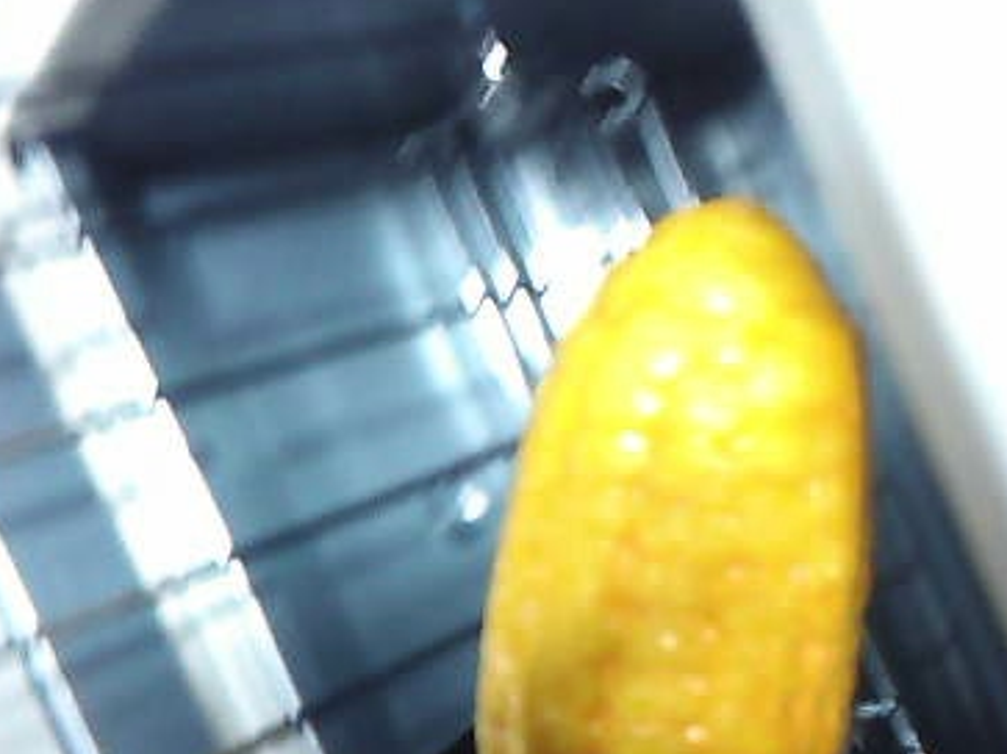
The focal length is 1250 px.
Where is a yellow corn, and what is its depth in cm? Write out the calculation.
Pixel: (678, 589)
Endpoints: (481, 675), (844, 724)
Span in the image = sqrt((844 - 481)^2 + (724 - 675)^2) = 366 px
True span ≈ 3.0 cm
Depth = focal length * true span / span in the image = 1250 * 3.0 / 366 = 10.2 cm
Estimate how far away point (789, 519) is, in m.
0.098
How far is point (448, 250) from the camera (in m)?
0.258
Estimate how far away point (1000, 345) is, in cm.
8.3
